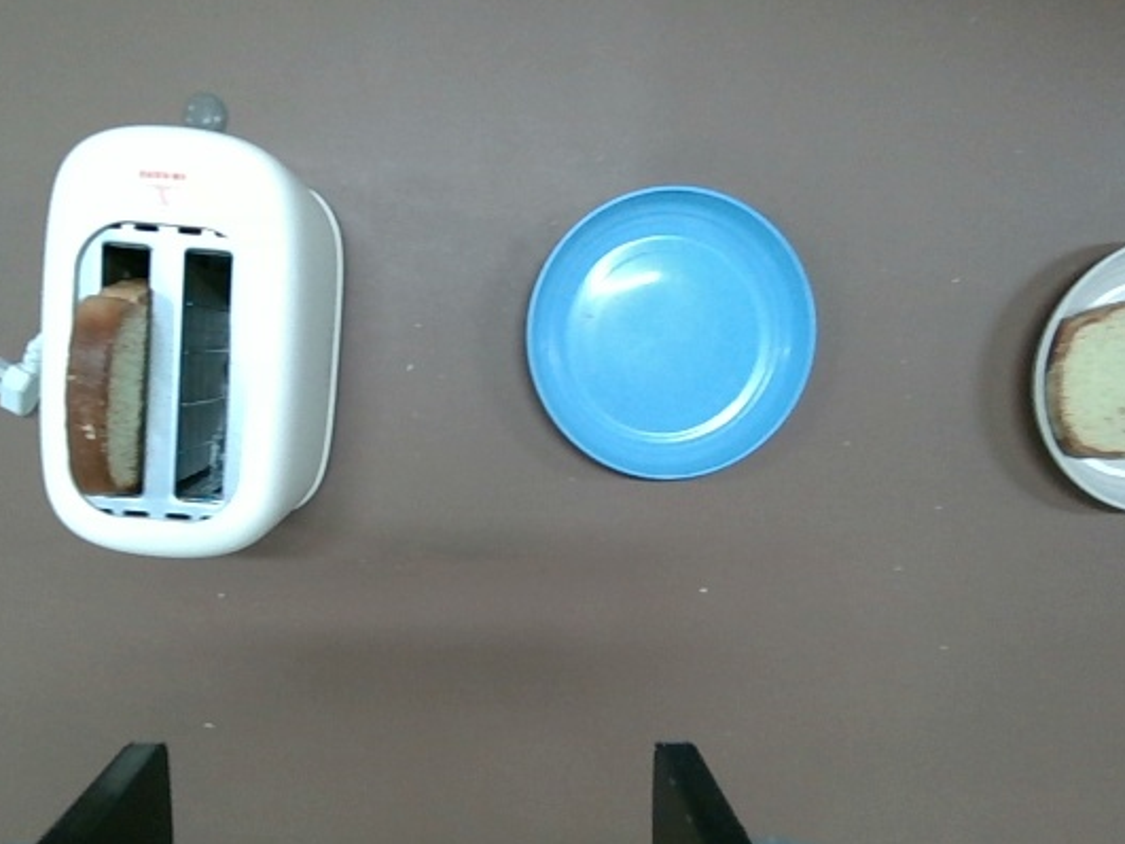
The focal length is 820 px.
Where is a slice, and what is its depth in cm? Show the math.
Location: (1092, 361)
Edges: (1092, 310), (1092, 456)
Size in pixels = 456 - 310 = 146 px
Real size ~ 10.2 cm
Distance from the camera = focal length * real size / size in pixels = 820 * 10.2 / 146 = 57.3 cm
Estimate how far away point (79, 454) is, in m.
0.385
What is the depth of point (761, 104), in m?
0.564
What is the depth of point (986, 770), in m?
0.628
